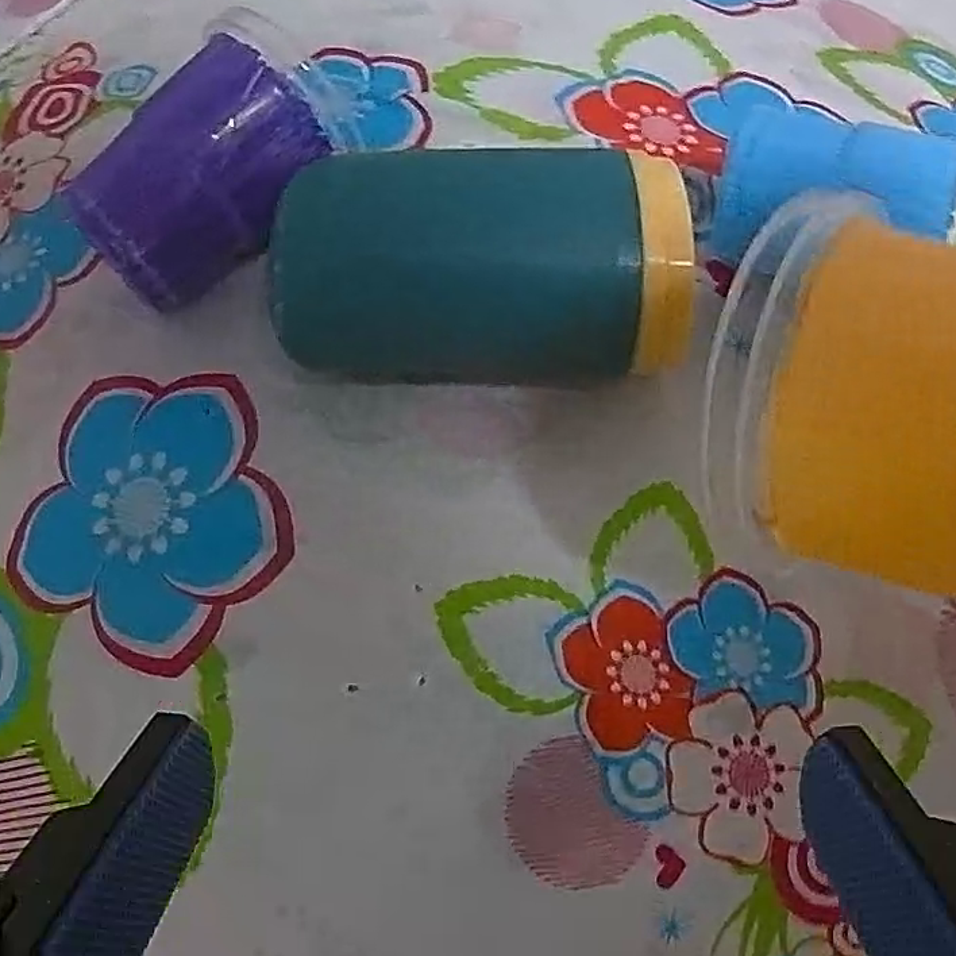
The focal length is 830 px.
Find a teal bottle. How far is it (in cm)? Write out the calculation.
Location: (481, 280)
Edges: (268, 266), (696, 266)
Size in pixels = 696 - 268 = 428 px
Physical size ≈ 10.9 cm
Distance from the camera = focal length · physical size / size in pixels = 830 · 10.9 / 428 = 21.1 cm
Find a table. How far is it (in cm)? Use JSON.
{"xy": [359, 638], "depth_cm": 20.7}
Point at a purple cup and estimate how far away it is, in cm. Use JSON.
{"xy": [197, 192], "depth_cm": 21.4}
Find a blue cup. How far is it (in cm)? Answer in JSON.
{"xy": [841, 174], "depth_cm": 21.2}
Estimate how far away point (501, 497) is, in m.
0.23
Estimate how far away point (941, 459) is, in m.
0.11
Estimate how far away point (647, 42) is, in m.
0.33
